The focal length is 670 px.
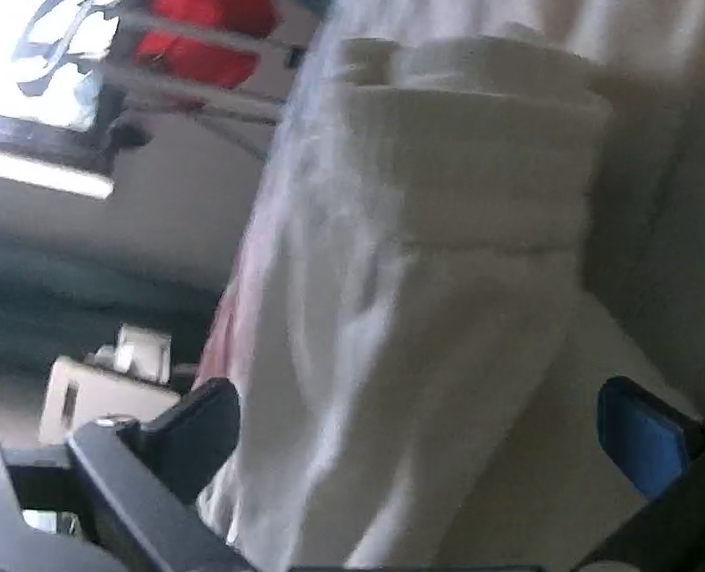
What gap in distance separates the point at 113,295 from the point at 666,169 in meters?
1.98

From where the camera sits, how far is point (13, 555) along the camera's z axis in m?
0.06

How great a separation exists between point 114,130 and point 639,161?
1.72 m

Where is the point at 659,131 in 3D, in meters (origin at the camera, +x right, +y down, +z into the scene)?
(0.100, -0.050, 0.196)

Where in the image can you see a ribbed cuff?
[478, 142]

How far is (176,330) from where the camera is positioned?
6.818 ft

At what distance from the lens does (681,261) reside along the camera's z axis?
18.1 centimetres

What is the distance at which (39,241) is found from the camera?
1.91 metres

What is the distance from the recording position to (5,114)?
1.76 metres

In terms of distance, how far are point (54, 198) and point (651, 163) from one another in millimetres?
1925

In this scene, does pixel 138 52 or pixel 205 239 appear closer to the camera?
pixel 138 52

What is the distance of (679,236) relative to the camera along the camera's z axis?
0.600 ft

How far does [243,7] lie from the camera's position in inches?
48.18

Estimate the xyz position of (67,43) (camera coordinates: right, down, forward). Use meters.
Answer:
(-0.516, -0.418, 1.045)

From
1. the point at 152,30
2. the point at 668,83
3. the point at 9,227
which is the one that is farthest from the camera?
the point at 9,227

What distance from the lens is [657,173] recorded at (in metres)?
0.20

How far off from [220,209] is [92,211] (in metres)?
0.40
